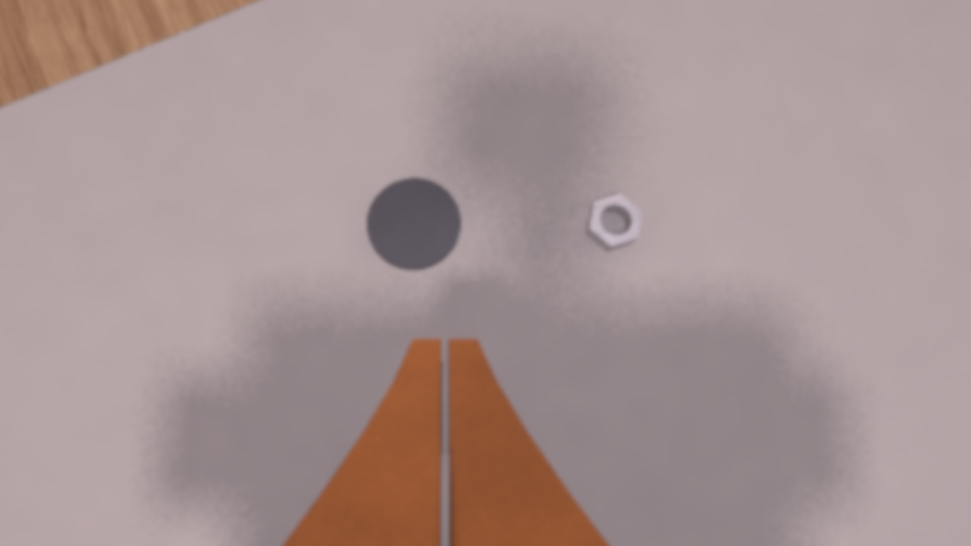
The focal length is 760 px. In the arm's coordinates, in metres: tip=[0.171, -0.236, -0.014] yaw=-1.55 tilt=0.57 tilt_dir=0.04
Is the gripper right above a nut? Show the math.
Nut: pixel (620, 209)
Where the gripper would land: (447, 398)
Gap right in the picture ≈ 0.047 m
Gap up in the picture ≈ 0.050 m
Picture right, in the arm's axes = (cos(yaw), sin(yaw)) = (cos(-1.55), sin(-1.55)) = (0.021, -1.000)
Picture up, in the arm's axes = (-sin(yaw), cos(yaw)) = (1.000, 0.021)
Move = gap right × picture right + gap up × picture up = 0.047 × (0.021, -1.000) + 0.050 × (1.000, 0.021) = (0.051, -0.046) m
Goal = tip + move = (0.171, -0.236) + (0.051, -0.046) = (0.222, -0.282) m
Distance to move = √(0.051² + (-0.046)²) = 0.069 m
Lined up (within 0.02 m)? 0.069 ≥ 0.02, so no
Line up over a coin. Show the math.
Coin: pixel (412, 224)
Where the gripper would land: (447, 398)
Gap right in the picture ≈ -0.009 m
Gap up in the picture ≈ 0.046 m
Picture right, in the arm's axes = (cos(yaw), sin(yaw)) = (cos(-1.55), sin(-1.55)) = (0.021, -1.000)
Picture up, in the arm's axes = (-sin(yaw), cos(yaw)) = (1.000, 0.021)
Move = gap right × picture right + gap up × picture up = -0.009 × (0.021, -1.000) + 0.046 × (1.000, 0.021) = (0.046, 0.010) m
Goal = tip + move = (0.171, -0.236) + (0.046, 0.010) = (0.217, -0.226) m
Distance to move = √(0.046² + 0.010²) = 0.047 m
Lined up to begin with (within 0.02 m)? 0.047 ≥ 0.02, so no
